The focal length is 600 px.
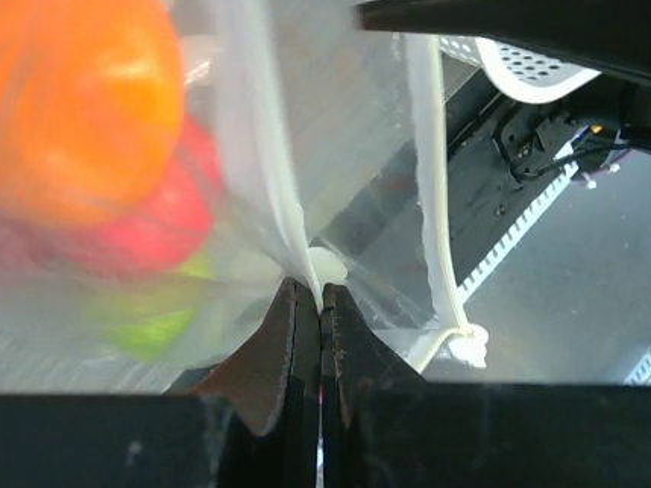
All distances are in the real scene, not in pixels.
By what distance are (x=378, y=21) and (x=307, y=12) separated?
0.872 feet

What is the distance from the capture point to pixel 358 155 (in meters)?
0.431

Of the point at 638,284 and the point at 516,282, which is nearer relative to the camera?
the point at 516,282

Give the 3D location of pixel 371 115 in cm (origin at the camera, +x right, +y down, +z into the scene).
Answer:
(3.3, -9.2, 42.5)

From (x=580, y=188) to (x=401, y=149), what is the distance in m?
0.239

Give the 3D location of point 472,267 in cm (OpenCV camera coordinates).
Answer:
(13.1, 2.1, 53.3)

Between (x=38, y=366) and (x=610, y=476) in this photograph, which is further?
(x=38, y=366)

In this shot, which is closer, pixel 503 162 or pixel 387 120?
pixel 387 120

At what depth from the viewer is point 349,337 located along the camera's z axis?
10.2 cm

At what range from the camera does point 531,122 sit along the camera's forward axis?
0.505 m

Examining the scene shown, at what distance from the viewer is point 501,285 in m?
0.571

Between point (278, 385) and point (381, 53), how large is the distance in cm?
36.5

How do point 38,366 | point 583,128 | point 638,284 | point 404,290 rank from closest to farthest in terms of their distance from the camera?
point 38,366 < point 404,290 < point 583,128 < point 638,284

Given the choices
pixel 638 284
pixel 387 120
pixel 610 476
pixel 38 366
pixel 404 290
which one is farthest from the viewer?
pixel 638 284

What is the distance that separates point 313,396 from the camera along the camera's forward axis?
0.090m

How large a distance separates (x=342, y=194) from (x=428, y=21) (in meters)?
0.319

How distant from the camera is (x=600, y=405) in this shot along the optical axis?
0.034 meters

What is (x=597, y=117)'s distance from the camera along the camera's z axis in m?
0.489

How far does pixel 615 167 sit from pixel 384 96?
0.975 feet

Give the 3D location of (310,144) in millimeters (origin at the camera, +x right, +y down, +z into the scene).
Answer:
(-10, -69, 409)

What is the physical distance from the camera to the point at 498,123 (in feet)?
1.616

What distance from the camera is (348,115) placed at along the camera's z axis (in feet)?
1.363

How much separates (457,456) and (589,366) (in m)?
0.754
